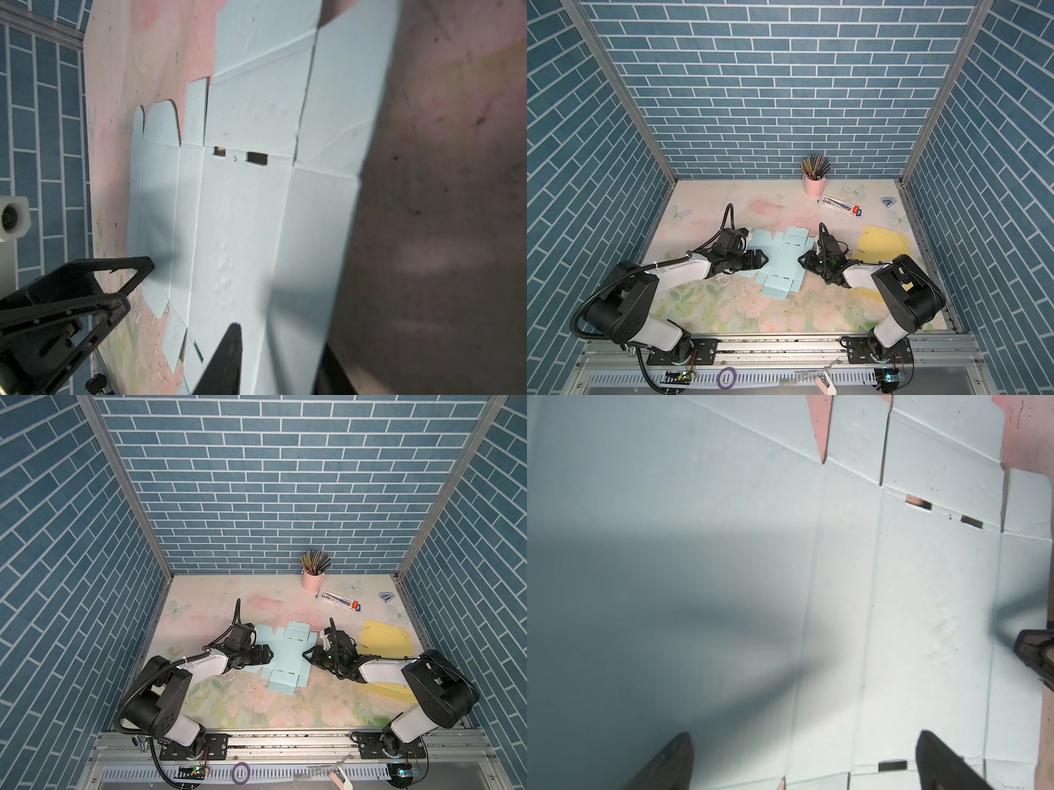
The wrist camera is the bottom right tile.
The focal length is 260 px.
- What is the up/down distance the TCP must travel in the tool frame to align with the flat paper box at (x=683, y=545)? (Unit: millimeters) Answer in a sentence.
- Aligning the fingers with the flat paper box at (x=683, y=545), as seen in the wrist camera, takes a vertical move of 60 millimeters up.
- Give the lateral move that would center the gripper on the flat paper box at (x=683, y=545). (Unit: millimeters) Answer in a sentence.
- The horizontal offset in the image from the tool tip to the flat paper box at (x=683, y=545) is 45 millimeters left.
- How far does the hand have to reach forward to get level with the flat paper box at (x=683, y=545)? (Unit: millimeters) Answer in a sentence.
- For the fingertips to be even with the flat paper box at (x=683, y=545), the arm must advance 36 millimeters.
